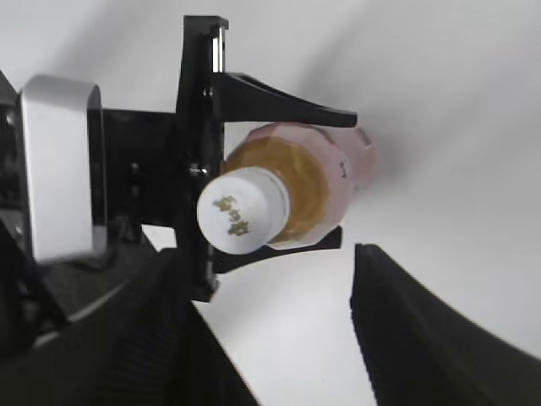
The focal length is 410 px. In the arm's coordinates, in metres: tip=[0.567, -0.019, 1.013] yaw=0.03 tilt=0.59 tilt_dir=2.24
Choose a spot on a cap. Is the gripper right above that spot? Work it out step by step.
Cap: pixel (243, 211)
Going straight down, the gripper lands at: (340, 240)
Offset right in the image ≈ -0.012 m
Offset up in the image ≈ 0.018 m
Image right, in the arm's axes = (cos(yaw), sin(yaw)) = (cos(0.03), sin(0.03)) = (1.000, 0.030)
Image up, in the arm's axes = (-sin(yaw), cos(yaw)) = (-0.030, 1.000)
Move = offset right · image right + offset up · image up = -0.012 · (1.000, 0.030) + 0.018 · (-0.030, 1.000) = (-0.013, 0.018) m
Target = tip + move = (0.567, -0.019) + (-0.013, 0.018) = (0.554, -0.001) m
Length of the move = √((-0.013)² + 0.018²) = 0.022 m
Lined up (within 0.02 m)? 0.022 ≥ 0.02, so no
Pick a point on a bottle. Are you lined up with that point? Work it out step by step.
Bottle: pixel (313, 182)
Going straight down, the gripper lands at: (340, 240)
Offset right in the image ≈ 0.001 m
Offset up in the image ≈ 0.029 m
Image right, in the arm's axes = (cos(yaw), sin(yaw)) = (cos(0.03), sin(0.03)) = (1.000, 0.030)
Image up, in the arm's axes = (-sin(yaw), cos(yaw)) = (-0.030, 1.000)
Move = offset right · image right + offset up · image up = 0.001 · (1.000, 0.030) + 0.029 · (-0.030, 1.000) = (0.000, 0.029) m
Target = tip + move = (0.567, -0.019) + (0.000, 0.029) = (0.567, 0.010) m
Length of the move = √(0.000² + 0.029²) = 0.029 m
Lined up (within 0.02 m)? 0.029 ≥ 0.02, so no
